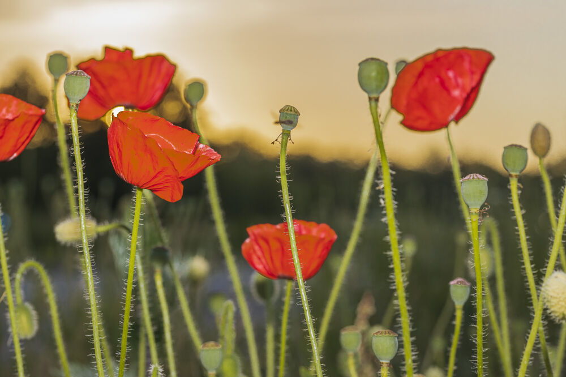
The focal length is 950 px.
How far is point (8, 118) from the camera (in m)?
0.452
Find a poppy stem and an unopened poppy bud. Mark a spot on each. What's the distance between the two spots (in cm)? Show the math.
Poppy stem: at (394, 241), depth ≈ 39.3 cm
Unopened poppy bud: at (73, 230), depth ≈ 53.5 cm
Gap across the image ≈ 16.4 cm
Depth gap = 53.5 - 39.3 = 14.2 cm
Distance = √(gap across the image² + depth gap²) = √(16.4² + 14.2²) = 21.7 cm
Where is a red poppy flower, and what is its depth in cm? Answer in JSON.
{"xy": [155, 153], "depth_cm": 42.1}
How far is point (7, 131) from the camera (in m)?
0.458
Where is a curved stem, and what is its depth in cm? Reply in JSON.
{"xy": [50, 303], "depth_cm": 51.4}
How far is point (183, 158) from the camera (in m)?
0.430
